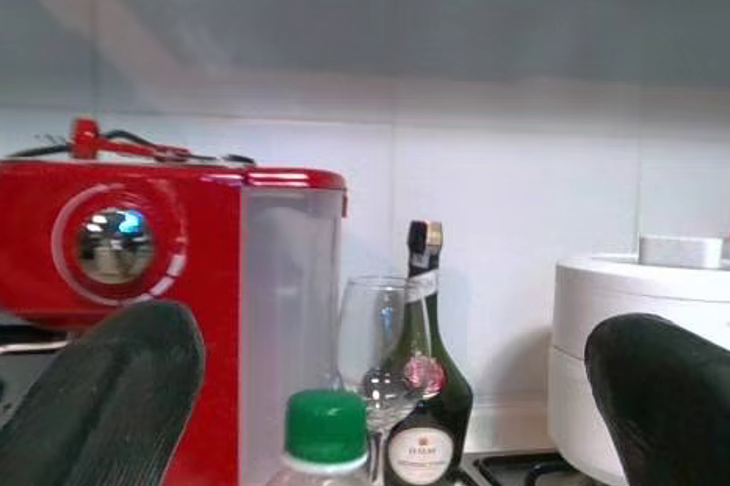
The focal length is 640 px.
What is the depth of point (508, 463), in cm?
58.2
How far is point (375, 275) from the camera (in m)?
0.638
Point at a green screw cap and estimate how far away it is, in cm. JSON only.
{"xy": [326, 420], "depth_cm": 22.7}
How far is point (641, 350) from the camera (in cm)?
8.7
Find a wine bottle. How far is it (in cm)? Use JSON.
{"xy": [423, 449], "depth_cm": 53.3}
